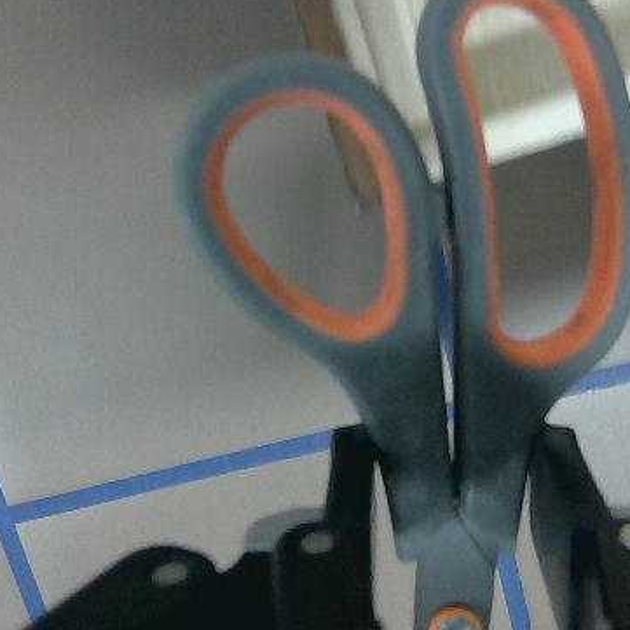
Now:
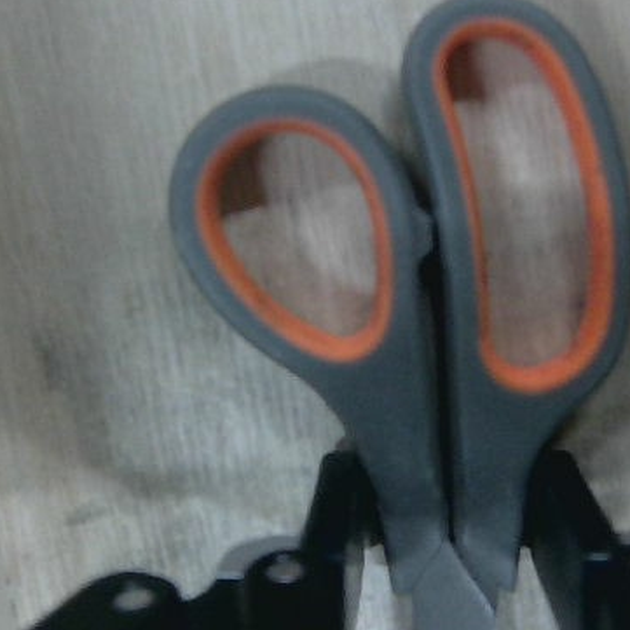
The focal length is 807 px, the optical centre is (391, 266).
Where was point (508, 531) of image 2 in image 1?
moved
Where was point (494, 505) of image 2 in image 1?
moved
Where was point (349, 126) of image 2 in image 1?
moved
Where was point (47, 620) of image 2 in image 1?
on the gripper
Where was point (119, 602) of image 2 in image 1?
on the gripper
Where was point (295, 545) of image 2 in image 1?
on the gripper
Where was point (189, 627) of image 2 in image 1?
on the gripper
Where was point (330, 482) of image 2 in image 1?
on the gripper
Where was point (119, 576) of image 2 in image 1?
on the gripper
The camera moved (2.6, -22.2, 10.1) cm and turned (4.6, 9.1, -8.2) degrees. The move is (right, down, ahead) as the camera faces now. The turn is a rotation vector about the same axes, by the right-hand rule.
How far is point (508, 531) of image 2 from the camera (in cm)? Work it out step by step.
In image 1: it moved, so can't triangulate
Estimated depth ≈ 14.1 cm
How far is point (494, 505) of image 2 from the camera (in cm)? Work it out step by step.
In image 1: it moved, so can't triangulate
Estimated depth ≈ 14.0 cm
